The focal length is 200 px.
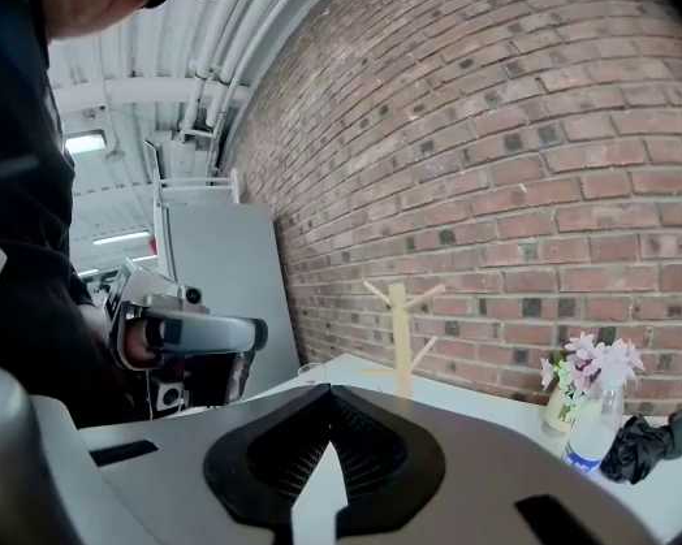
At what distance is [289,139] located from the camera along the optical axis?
2.925 feet

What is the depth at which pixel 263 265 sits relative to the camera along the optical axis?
93.5 centimetres

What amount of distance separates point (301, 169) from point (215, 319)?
904 millimetres

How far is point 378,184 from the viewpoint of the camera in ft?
1.912

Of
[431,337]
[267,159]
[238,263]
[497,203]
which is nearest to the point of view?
[497,203]

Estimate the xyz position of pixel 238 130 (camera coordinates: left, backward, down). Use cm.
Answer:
(89.9, -146.5, -130.5)

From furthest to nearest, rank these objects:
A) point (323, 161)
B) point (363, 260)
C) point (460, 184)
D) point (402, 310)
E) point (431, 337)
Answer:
point (323, 161) > point (363, 260) > point (431, 337) > point (460, 184) > point (402, 310)

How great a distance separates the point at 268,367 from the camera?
2.900 feet

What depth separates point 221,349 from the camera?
4.45 inches

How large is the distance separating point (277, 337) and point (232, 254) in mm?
469

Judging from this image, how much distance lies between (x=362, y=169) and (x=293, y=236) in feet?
1.662

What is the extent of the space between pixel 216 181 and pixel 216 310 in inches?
45.81

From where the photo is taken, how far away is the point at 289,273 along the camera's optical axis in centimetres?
107.1

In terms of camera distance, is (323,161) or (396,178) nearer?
(396,178)

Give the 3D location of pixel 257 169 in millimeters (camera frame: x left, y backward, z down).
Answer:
(570, -1228, -722)

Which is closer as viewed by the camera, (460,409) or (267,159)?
(460,409)

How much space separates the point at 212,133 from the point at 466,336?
232.5cm

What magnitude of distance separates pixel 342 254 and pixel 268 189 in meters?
0.743

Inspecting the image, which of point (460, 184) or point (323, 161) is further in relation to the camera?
point (323, 161)

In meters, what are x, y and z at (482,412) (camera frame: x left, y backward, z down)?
(-0.335, -0.336, 0.317)

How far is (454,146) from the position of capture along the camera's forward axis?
40.3cm

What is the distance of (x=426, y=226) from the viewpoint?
498 mm

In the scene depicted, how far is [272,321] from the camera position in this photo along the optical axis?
0.933 metres
